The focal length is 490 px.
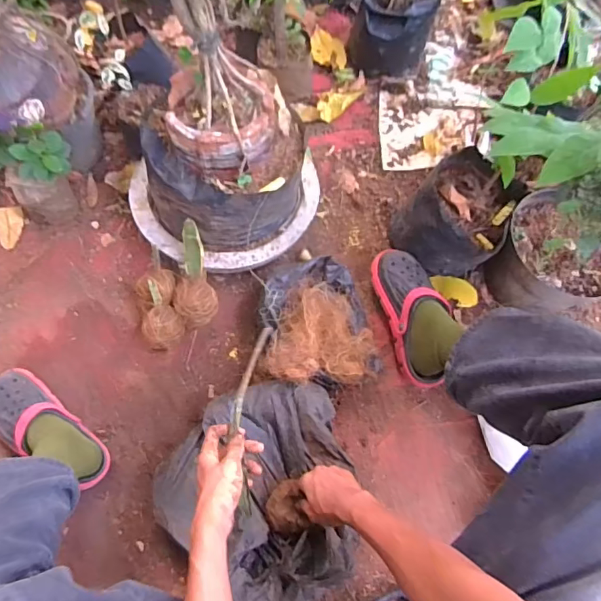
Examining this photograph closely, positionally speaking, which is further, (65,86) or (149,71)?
(149,71)

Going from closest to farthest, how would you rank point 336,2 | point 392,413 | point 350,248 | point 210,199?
point 210,199
point 392,413
point 350,248
point 336,2

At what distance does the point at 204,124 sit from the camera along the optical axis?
0.763m

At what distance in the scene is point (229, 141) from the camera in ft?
2.469

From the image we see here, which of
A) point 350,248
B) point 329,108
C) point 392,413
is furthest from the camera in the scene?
point 329,108

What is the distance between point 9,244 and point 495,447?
39.89 inches

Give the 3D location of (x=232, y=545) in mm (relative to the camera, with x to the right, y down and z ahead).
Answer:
(-98, 349, 687)

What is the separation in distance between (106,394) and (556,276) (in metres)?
0.820

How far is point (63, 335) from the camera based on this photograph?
2.956 ft

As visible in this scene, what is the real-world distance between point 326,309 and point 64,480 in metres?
0.481

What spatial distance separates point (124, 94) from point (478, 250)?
0.787 m

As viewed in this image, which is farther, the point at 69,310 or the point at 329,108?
the point at 329,108

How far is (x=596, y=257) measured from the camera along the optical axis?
0.882m

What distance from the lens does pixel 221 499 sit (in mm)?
560

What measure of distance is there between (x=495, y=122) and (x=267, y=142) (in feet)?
1.143

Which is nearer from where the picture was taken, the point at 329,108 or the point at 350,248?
the point at 350,248

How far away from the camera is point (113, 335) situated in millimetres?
911

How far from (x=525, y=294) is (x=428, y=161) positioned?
39.7 centimetres

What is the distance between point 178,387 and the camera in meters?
0.898

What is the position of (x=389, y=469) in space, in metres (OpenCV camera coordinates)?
(0.147, 0.284, 0.828)

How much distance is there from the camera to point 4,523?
1.624 ft

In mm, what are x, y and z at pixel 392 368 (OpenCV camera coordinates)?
(163, 123, 891)

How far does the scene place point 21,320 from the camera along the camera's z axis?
36.32 inches
